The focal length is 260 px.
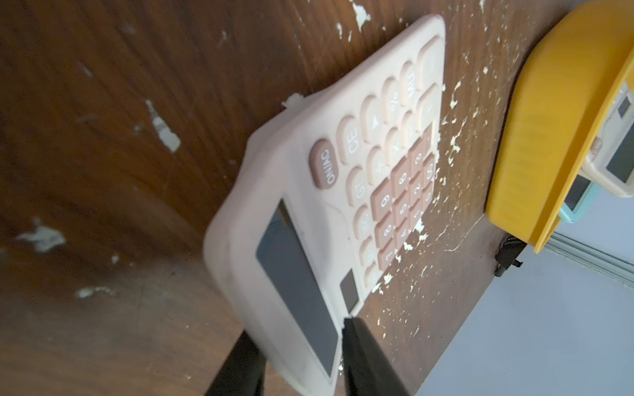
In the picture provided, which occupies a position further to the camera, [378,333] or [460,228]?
[460,228]

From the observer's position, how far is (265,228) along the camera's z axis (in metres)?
0.075

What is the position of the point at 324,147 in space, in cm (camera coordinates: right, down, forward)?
(0.2, -1.6, 8.9)

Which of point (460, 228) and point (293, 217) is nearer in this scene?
point (293, 217)

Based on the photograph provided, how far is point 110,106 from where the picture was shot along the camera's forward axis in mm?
61

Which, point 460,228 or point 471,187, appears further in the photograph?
point 460,228

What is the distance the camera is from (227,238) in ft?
0.215

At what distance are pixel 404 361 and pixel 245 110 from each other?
1.488 ft

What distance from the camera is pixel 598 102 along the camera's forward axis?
204mm

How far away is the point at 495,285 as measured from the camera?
719 millimetres

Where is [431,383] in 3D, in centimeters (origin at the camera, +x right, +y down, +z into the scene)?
(26.0, 39.9, 64.2)

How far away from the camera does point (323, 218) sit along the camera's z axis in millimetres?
99

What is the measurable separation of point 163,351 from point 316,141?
0.329ft

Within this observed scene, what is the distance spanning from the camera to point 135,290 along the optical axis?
86 millimetres

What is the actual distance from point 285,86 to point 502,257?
2.134ft

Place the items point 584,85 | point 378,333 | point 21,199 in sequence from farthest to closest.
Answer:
point 378,333
point 584,85
point 21,199

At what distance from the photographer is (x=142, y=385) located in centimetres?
10.5

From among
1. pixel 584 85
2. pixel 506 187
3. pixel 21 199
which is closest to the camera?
pixel 21 199

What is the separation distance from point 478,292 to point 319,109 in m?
0.696

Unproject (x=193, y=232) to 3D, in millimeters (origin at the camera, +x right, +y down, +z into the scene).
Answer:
(-44, 11, 91)

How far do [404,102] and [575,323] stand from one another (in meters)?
0.827

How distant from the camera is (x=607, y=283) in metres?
0.682

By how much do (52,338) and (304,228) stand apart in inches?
3.21
